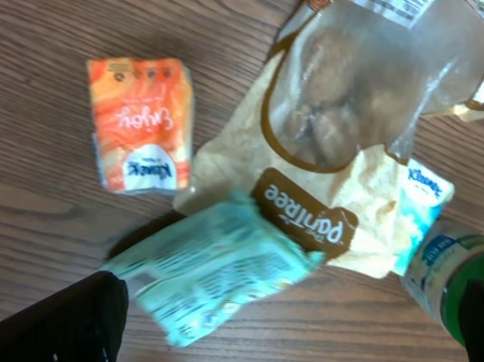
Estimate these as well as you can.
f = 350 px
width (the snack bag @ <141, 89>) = 2.1 in
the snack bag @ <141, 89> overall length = 2.9 in
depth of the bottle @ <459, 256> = 8.4 in
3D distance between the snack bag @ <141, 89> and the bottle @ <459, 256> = 8.3 in
